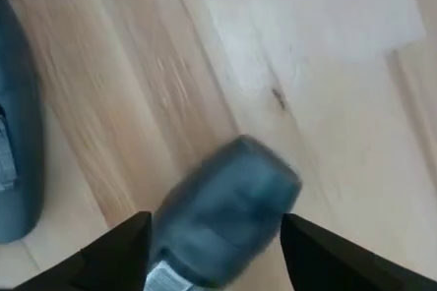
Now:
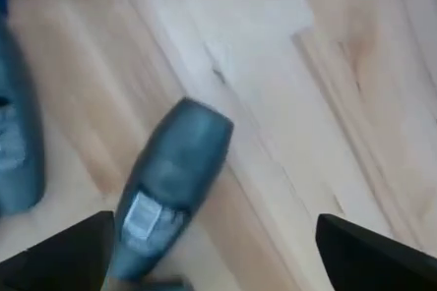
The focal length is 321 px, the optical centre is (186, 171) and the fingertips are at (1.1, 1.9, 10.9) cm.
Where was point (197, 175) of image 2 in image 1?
[238, 249]
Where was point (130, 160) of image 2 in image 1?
[151, 196]
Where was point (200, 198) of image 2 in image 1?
[238, 274]
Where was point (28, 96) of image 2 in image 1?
[28, 101]
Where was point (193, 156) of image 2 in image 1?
[236, 220]
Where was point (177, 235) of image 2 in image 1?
out of view
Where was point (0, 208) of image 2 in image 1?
out of view
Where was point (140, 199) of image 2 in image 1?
[163, 267]
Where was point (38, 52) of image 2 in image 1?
[52, 43]
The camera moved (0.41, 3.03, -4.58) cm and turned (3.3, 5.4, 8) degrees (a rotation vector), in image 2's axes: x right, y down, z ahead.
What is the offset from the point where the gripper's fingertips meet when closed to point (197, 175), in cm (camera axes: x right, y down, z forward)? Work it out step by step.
Same point in image 1: (238, 249)
Lens distortion: small
With the camera's turn undone = (238, 249) rotated by (-3.3, -5.4, -8) degrees = (220, 262)
Disparity in y = 262 - 175 = 87 px
Pixels from centre = 262 - 171 = 91 px
Depth = (focal length · move down - pixels from centre · move ahead) / disparity = (321 · 3.03 - 91 · (-4.58)) / 87 = (972.63 - (-416.78)) / 87 = 1389.41 / 87 = 16.0 cm
Right of the camera = (x - centre x) · depth / focal length = (197 - 186) · 16.0 / 321 = 0.5 cm
Down from the camera = (y - centre y) · depth / focal length = (175 - 171) · 16.0 / 321 = 0.2 cm
Offset = (right, down, depth) - fingertips = (0.5, 0.2, 16.0) - (1.1, 1.9, 10.9) = (-0.6, -1.7, 5.1) cm
Between the fingers? no
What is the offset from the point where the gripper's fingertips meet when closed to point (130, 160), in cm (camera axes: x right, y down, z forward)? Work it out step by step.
Same point in image 1: (151, 196)
Lens distortion: small
With the camera's turn undone = (151, 196) rotated by (-3.3, -5.4, -8) degrees = (125, 222)
Disparity in y = 222 - 160 = 62 px
Pixels from centre = 222 - 171 = 51 px
Depth = (focal length · move down - pixels from centre · move ahead) / disparity = (321 · 3.03 - 51 · (-4.58)) / 62 = (972.63 - (-233.58)) / 62 = 1206.21 / 62 = 19.5 cm
Right of the camera = (x - centre x) · depth / focal length = (130 - 186) · 19.5 / 321 = -3.4 cm
Down from the camera = (y - centre y) · depth / focal length = (160 - 171) · 19.5 / 321 = -0.7 cm
Offset = (right, down, depth) - fingertips = (-3.4, -0.7, 19.5) - (1.1, 1.9, 10.9) = (-4.5, -2.6, 8.6) cm
Between the fingers? no
